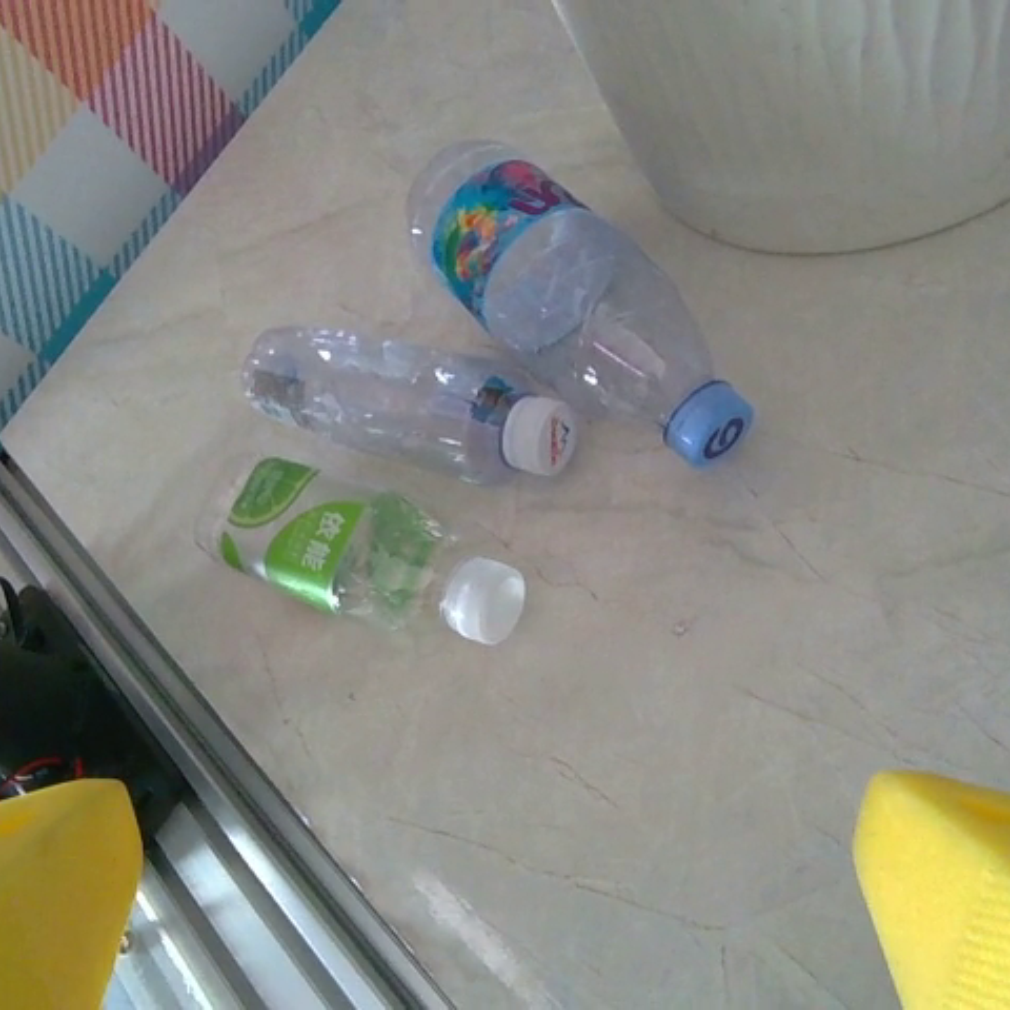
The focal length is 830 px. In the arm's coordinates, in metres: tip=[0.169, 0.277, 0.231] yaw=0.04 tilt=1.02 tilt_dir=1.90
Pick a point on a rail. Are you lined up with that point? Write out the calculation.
Rail: at (196, 737)
Where the gripper would land if it went straight down: (778, 904)
Gap right in the image ~ -0.264 m
Gap up in the image ~ 0.084 m
Image right, in the arm's axes = (cos(yaw), sin(yaw)) = (cos(0.04), sin(0.04)) = (0.999, 0.040)
Image up, in the arm's axes = (-sin(yaw), cos(yaw)) = (-0.040, 0.999)
Move = gap right * image right + gap up * image up = -0.264 * (0.999, 0.040) + 0.084 * (-0.040, 0.999) = (-0.267, 0.073) m
New position = tip + move = (0.169, 0.277) + (-0.267, 0.073) = (-0.098, 0.350) m
Length of the move = sqrt((-0.267)**2 + 0.073**2) = 0.277 m
Lined up (within 0.02 m)? 0.277 >= 0.02, so no
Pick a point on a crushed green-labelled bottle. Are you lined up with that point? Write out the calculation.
Crushed green-labelled bottle: at (322, 548)
Where the gripper would land if it went straight down: (778, 904)
Gap right in the image ~ -0.151 m
Gap up in the image ~ 0.137 m
Image right, in the arm's axes = (cos(yaw), sin(yaw)) = (cos(0.04), sin(0.04)) = (0.999, 0.040)
Image up, in the arm's axes = (-sin(yaw), cos(yaw)) = (-0.040, 0.999)
Move = gap right * image right + gap up * image up = -0.151 * (0.999, 0.040) + 0.137 * (-0.040, 0.999) = (-0.156, 0.131) m
New position = tip + move = (0.169, 0.277) + (-0.156, 0.131) = (0.013, 0.408) m
Length of the move = sqrt((-0.156)**2 + 0.131**2) = 0.204 m
Lined up (within 0.02 m)? 0.204 >= 0.02, so no
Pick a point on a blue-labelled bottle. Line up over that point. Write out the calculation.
Blue-labelled bottle: at (543, 264)
Where the gripper would land if it went straight down: (778, 904)
Gap right in the image ~ -0.042 m
Gap up in the image ~ 0.236 m
Image right, in the arm's axes = (cos(yaw), sin(yaw)) = (cos(0.04), sin(0.04)) = (0.999, 0.040)
Image up, in the arm's axes = (-sin(yaw), cos(yaw)) = (-0.040, 0.999)
Move = gap right * image right + gap up * image up = -0.042 * (0.999, 0.040) + 0.236 * (-0.040, 0.999) = (-0.051, 0.234) m
New position = tip + move = (0.169, 0.277) + (-0.051, 0.234) = (0.118, 0.511) m
Length of the move = sqrt((-0.051)**2 + 0.234**2) = 0.239 m
Lined up before the move (within 0.02 m)? 0.239 >= 0.02, so no
